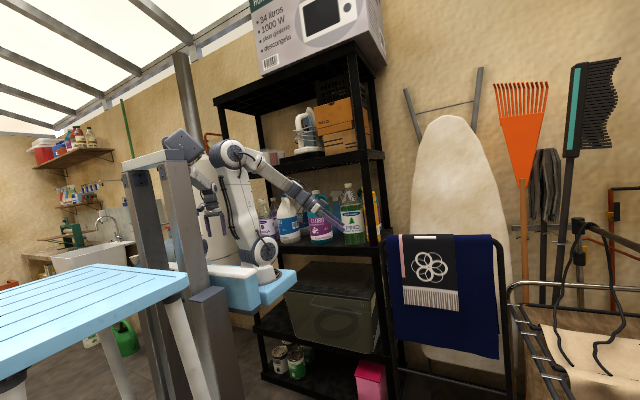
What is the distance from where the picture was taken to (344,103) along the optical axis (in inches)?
43.14

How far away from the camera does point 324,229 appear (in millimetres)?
1243

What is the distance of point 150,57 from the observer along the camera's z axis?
2213 millimetres

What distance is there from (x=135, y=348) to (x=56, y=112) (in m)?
3.350

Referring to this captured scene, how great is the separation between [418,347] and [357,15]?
184.8 cm

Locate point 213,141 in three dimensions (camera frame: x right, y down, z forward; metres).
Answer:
(-0.933, -0.512, 2.046)

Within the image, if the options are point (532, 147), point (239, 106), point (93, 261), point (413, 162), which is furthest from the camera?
point (93, 261)

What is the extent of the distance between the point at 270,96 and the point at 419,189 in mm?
1021

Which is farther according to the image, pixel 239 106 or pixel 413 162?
pixel 239 106

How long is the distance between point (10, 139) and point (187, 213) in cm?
460.3

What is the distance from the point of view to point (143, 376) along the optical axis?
179.2 cm

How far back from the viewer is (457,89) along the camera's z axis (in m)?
1.205

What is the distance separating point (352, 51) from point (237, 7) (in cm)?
129.7

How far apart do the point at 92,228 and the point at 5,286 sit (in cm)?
98.8

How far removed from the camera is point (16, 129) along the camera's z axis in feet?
10.508

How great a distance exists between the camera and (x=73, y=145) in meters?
2.667

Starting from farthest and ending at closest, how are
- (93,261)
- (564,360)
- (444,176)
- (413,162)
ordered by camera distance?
(93,261), (413,162), (444,176), (564,360)

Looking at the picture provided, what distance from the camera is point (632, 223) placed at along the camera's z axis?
99.8 centimetres

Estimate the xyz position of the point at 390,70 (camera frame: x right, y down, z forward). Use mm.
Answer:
(402, -739, 1332)

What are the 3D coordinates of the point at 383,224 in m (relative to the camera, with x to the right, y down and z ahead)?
(0.387, 0.149, 1.423)

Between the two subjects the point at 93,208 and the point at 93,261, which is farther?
the point at 93,208

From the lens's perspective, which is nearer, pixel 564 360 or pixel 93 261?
pixel 564 360

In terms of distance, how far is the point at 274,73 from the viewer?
47.42 inches
